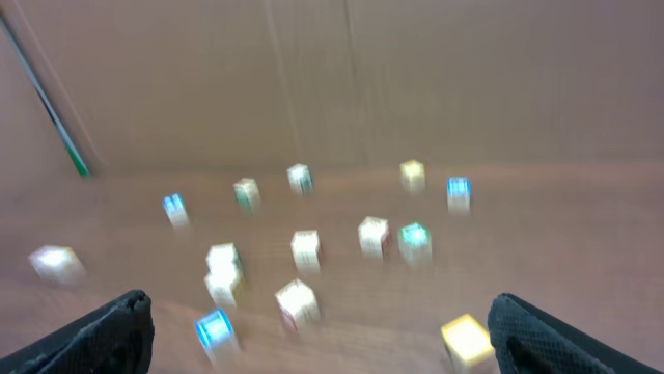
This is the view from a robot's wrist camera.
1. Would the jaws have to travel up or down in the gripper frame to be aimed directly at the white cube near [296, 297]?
down
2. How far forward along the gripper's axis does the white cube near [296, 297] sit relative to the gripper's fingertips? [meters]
0.190
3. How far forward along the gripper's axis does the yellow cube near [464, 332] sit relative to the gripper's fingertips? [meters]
0.127
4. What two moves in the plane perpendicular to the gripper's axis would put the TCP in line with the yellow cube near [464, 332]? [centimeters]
10.9 right, 15.1 down
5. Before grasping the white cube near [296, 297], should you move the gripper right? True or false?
False.
